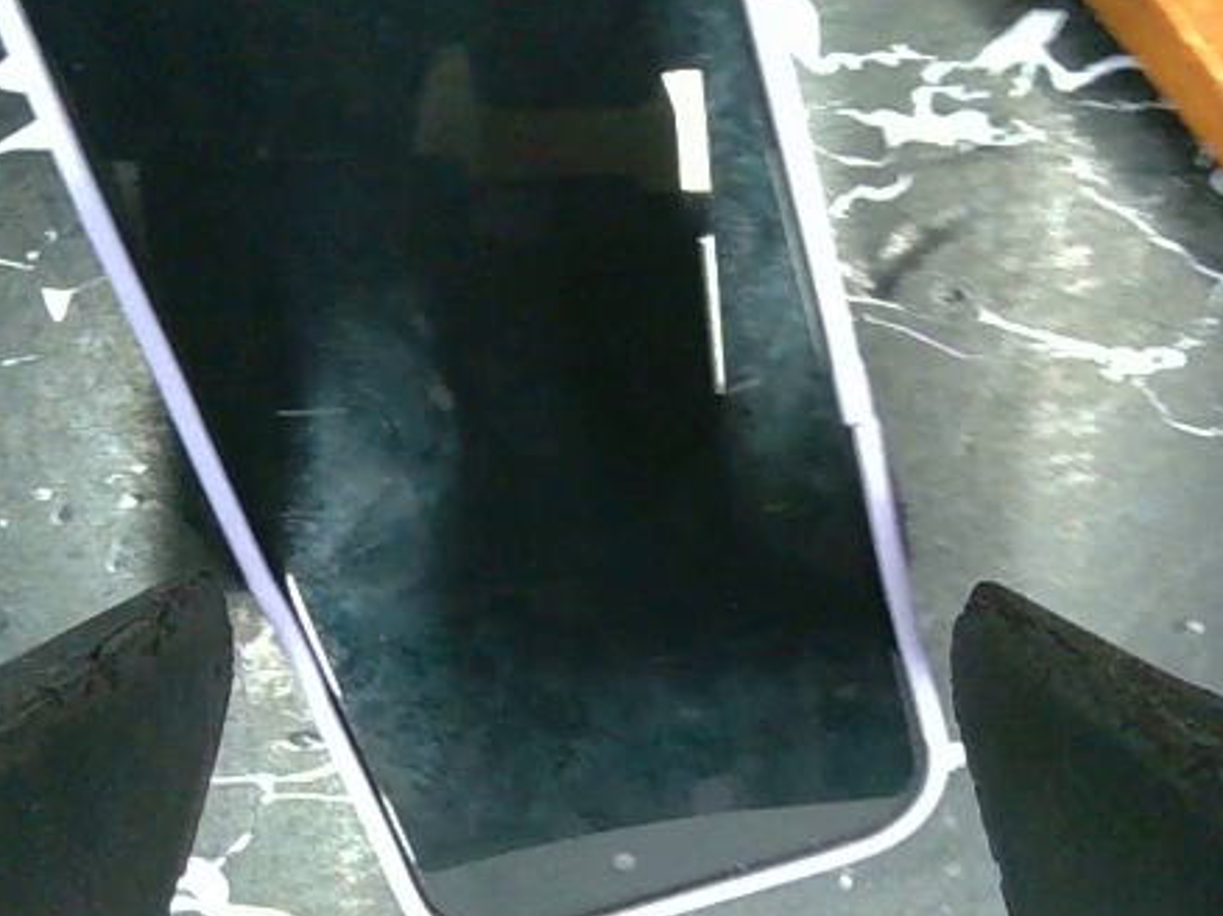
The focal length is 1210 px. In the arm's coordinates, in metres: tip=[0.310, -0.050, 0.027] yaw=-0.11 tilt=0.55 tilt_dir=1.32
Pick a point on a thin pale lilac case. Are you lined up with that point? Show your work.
Thin pale lilac case: pixel (830, 344)
Where the gripper would land: (585, 610)
Offset right in the image ≈ 0.028 m
Offset up in the image ≈ 0.034 m
Image right, in the arm's axes = (cos(yaw), sin(yaw)) = (cos(-0.11), sin(-0.11)) = (0.994, -0.110)
Image up, in the arm's axes = (-sin(yaw), cos(yaw)) = (0.110, 0.994)
Move = offset right · image right + offset up · image up = 0.028 · (0.994, -0.110) + 0.034 · (0.110, 0.994) = (0.032, 0.031) m
New position = tip + move = (0.310, -0.050) + (0.032, 0.031) = (0.342, -0.019) m
Distance to move = √(0.032² + 0.031²) = 0.045 m
Lined up (within 0.02 m)? 0.045 ≥ 0.02, so no
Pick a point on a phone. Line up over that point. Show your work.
Phone: pixel (503, 344)
Where the gripper would land: (585, 610)
Offset right in the image ≈ -0.009 m
Offset up in the image ≈ 0.034 m
Image right, in the arm's axes = (cos(yaw), sin(yaw)) = (cos(-0.11), sin(-0.11)) = (0.994, -0.110)
Image up, in the arm's axes = (-sin(yaw), cos(yaw)) = (0.110, 0.994)
Move = offset right · image right + offset up · image up = -0.009 · (0.994, -0.110) + 0.034 · (0.110, 0.994) = (-0.005, 0.035) m
New position = tip + move = (0.310, -0.050) + (-0.005, 0.035) = (0.305, -0.015) m
Distance to move = √((-0.005)² + 0.035²) = 0.035 m
Lined up before the move (within 0.02 m)? 0.035 ≥ 0.02, so no
